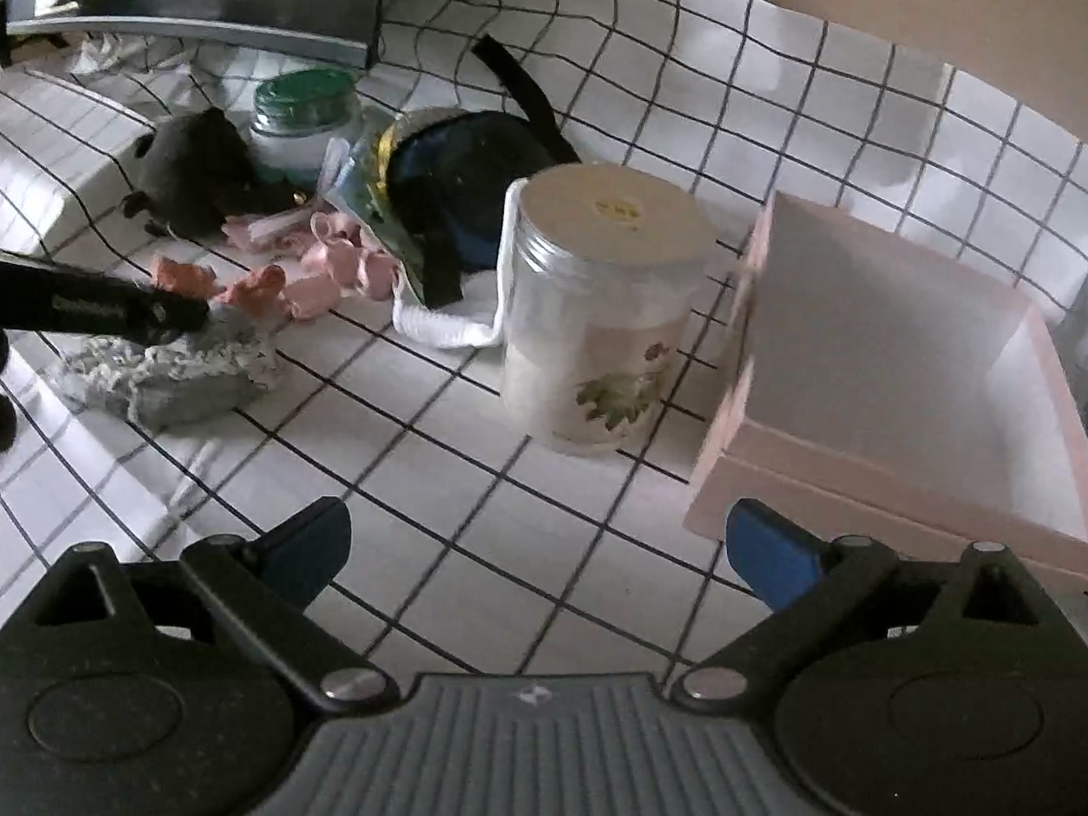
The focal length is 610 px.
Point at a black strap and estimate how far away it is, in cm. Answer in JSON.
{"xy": [496, 58], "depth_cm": 37.6}
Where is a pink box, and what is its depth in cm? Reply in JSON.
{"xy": [898, 400], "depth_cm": 31.2}
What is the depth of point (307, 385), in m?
0.272
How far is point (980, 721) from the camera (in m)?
0.041
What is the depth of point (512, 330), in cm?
24.2
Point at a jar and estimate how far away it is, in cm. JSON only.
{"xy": [610, 248], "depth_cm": 19.9}
